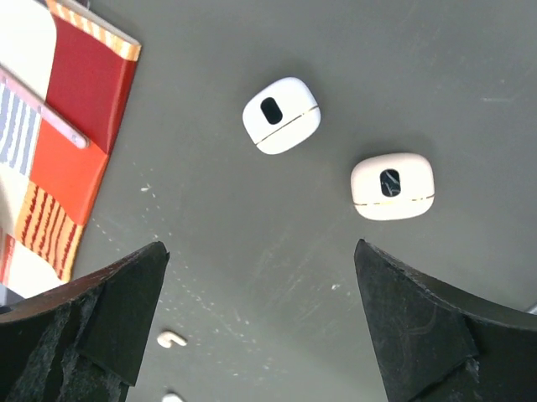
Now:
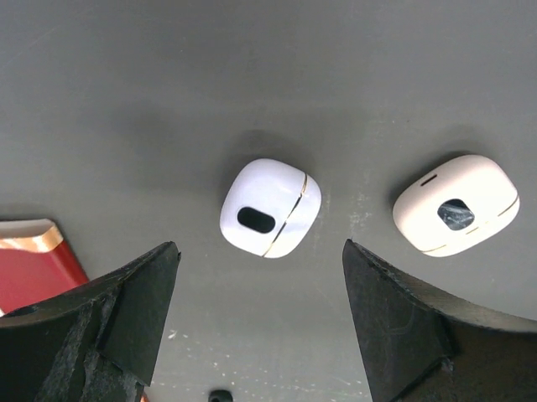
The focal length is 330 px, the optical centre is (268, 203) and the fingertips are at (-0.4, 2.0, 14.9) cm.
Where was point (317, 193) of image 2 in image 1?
[317, 120]
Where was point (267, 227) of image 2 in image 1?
[274, 119]
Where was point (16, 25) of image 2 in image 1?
out of view
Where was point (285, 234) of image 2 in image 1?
[281, 135]
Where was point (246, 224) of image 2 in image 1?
[263, 109]
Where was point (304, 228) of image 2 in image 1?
[295, 138]
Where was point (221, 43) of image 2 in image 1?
out of view
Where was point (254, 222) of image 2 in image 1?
[269, 111]
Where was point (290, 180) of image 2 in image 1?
[307, 99]
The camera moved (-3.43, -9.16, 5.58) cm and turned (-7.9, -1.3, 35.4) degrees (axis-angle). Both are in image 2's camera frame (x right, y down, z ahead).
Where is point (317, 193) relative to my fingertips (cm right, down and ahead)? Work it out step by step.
Same point in image 1: (317, 120)
Lens distortion: small
With the camera's turn undone = (317, 120) rotated by (7.9, 1.3, -35.4) degrees = (253, 56)
Disparity in y = 56 - 193 = -137 px
Pixels from centre = 56 - 203 = -147 px
Depth = (focal length * move down - pixels from centre * move ahead) / disparity = (330 * (-9.16) - (-147) * 5.58) / (-137) = (-3022.8 - (-820.26)) / (-137) = -2202.54 / (-137) = 16.1 cm
Right of the camera = (x - centre x) * depth / focal length = (317 - 268) * 16.1 / 330 = 2.4 cm
Down from the camera = (y - centre y) * depth / focal length = (193 - 203) * 16.1 / 330 = -0.5 cm
Offset = (right, down, depth) - fingertips = (2.4, -0.5, 16.1) - (-0.4, 2.0, 14.9) = (2.8, -2.5, 1.2) cm
Between the fingers? no
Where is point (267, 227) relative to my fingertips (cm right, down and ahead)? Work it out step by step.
Same point in image 1: (274, 119)
Lens distortion: small
With the camera's turn undone = (274, 119) rotated by (7.9, 1.3, -35.4) degrees = (215, 82)
Disparity in y = 82 - 227 = -145 px
Pixels from centre = 82 - 203 = -121 px
Depth = (focal length * move down - pixels from centre * move ahead) / disparity = (330 * (-9.16) - (-121) * 5.58) / (-145) = (-3022.8 - (-675.18)) / (-145) = -2347.62 / (-145) = 16.2 cm
Right of the camera = (x - centre x) * depth / focal length = (267 - 268) * 16.2 / 330 = 0.0 cm
Down from the camera = (y - centre y) * depth / focal length = (227 - 203) * 16.2 / 330 = 1.2 cm
Offset = (right, down, depth) - fingertips = (0.0, 1.2, 16.2) - (-0.4, 2.0, 14.9) = (0.4, -0.8, 1.3) cm
Between the fingers? maybe
